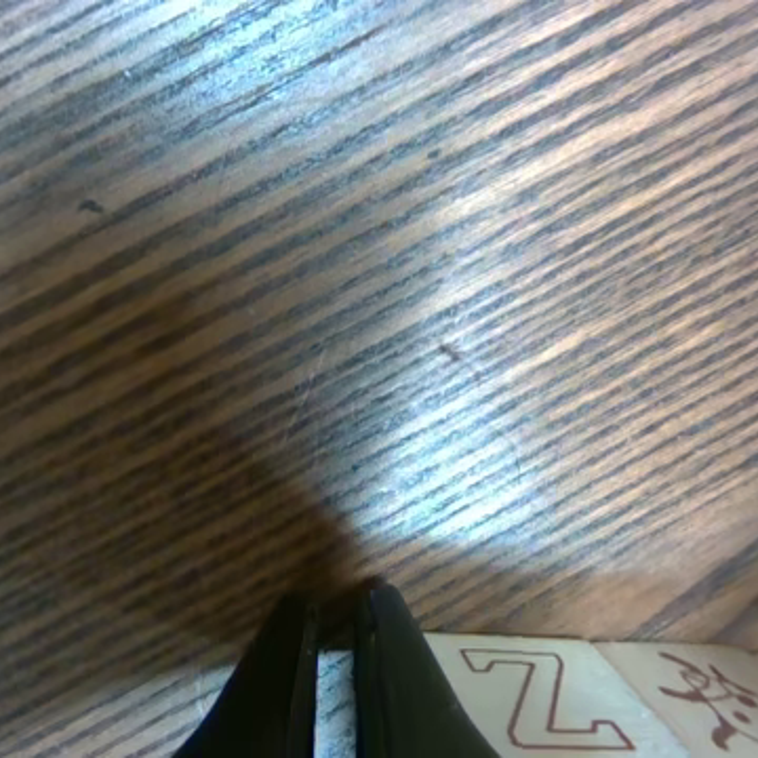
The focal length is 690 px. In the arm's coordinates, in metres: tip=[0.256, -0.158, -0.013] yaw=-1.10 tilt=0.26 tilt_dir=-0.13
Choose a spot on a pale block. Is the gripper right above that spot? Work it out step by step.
Pale block: pixel (552, 704)
Where the gripper would land: (314, 618)
Gap right in the image ≈ 0.029 m
Gap up in the image ≈ -0.006 m
Image right, in the arm's axes = (cos(yaw), sin(yaw)) = (cos(-1.10), sin(-1.10)) = (0.454, -0.891)
Image up, in the arm's axes = (-sin(yaw), cos(yaw)) = (0.891, 0.454)
Move = gap right · image right + gap up · image up = 0.029 · (0.454, -0.891) + (-0.006) · (0.891, 0.454) = (0.008, -0.029) m
New position = tip + move = (0.256, -0.158) + (0.008, -0.029) = (0.264, -0.187) m
Distance to move = √(0.008² + (-0.029)²) = 0.030 m
Lined up (within 0.02 m)? 0.030 ≥ 0.02, so no
